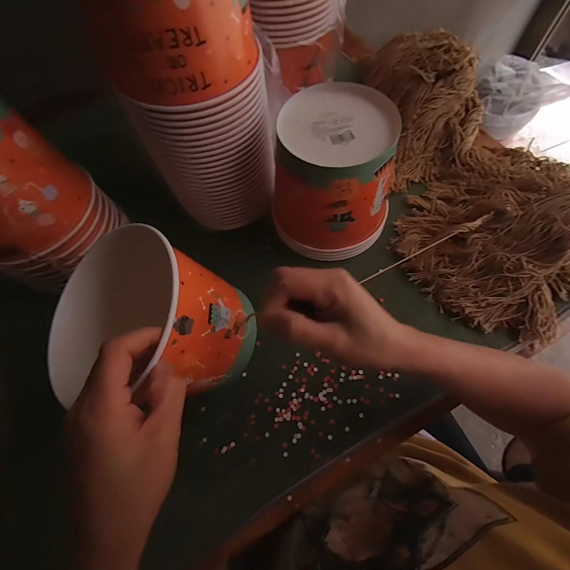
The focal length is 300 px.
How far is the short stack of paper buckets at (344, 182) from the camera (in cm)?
38.3
